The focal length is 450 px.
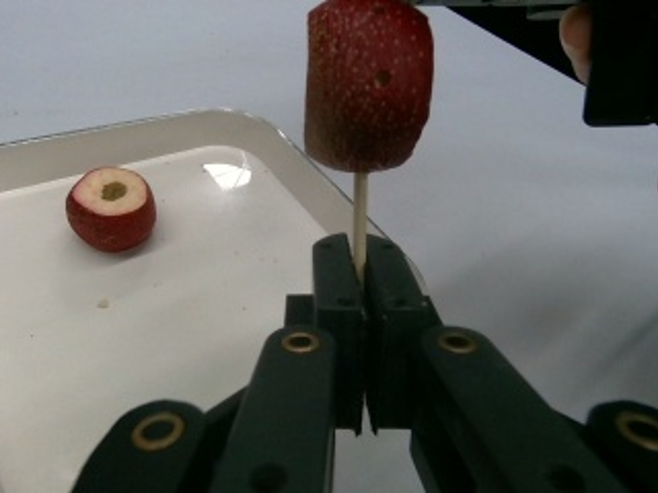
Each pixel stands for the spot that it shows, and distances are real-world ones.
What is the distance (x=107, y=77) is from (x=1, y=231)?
0.428ft

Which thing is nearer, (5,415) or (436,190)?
(5,415)

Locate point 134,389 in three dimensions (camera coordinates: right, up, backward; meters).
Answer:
(-0.059, -0.044, -0.133)

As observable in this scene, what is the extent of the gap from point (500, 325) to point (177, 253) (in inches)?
5.28

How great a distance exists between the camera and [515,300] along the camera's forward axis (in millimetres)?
200

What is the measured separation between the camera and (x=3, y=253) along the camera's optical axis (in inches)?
6.09

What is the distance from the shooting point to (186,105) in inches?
9.80

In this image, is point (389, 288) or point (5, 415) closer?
point (389, 288)

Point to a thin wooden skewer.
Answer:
(360, 206)

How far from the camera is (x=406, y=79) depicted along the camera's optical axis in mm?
77

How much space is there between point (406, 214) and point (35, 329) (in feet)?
0.538

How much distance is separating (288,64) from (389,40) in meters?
0.258

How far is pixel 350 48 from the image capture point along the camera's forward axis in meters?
0.076

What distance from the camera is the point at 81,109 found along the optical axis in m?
0.226

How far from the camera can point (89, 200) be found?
154mm

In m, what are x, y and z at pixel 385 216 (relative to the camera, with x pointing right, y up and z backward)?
(0.027, 0.015, -0.221)

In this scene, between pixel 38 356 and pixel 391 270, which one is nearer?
pixel 391 270

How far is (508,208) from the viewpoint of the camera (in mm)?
248
